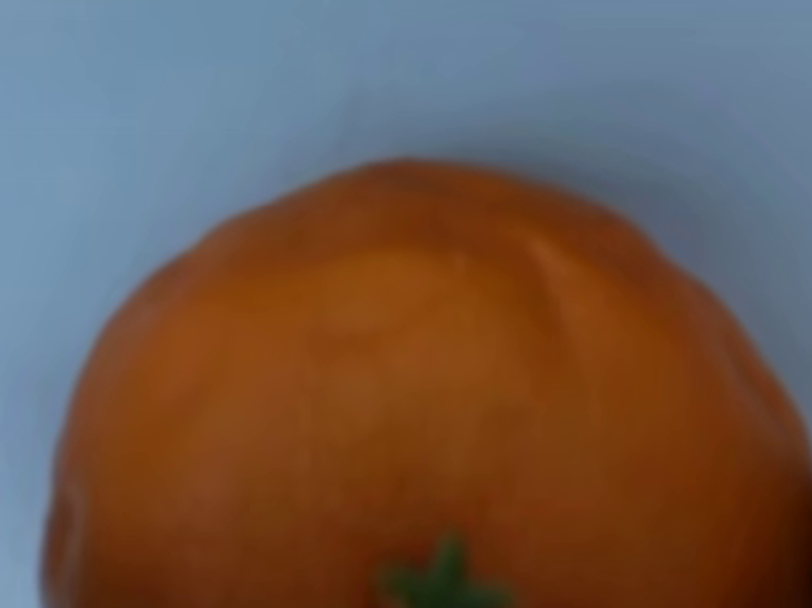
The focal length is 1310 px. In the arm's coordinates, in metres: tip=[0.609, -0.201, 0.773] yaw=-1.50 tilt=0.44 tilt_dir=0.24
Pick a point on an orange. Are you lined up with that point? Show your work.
Orange: pixel (432, 412)
Where the gripper would land: (324, 516)
Error right in the picture ≈ 0.010 m
Error up in the picture ≈ 0.010 m
Picture right, in the arm's axes = (cos(yaw), sin(yaw)) = (cos(-1.50), sin(-1.50)) = (0.071, -0.997)
Picture up, in the arm's axes = (-sin(yaw), cos(yaw)) = (0.997, 0.071)
Move = error right × picture right + error up × picture up = 0.010 × (0.071, -0.997) + 0.010 × (0.997, 0.071) = (0.011, -0.009) m
Target = tip + move = (0.609, -0.201) + (0.011, -0.009) = (0.620, -0.210) m
Length of the move = √(0.011² + (-0.009)²) = 0.014 m
Lined up (within 0.02 m)? 0.014 < 0.02, so yes
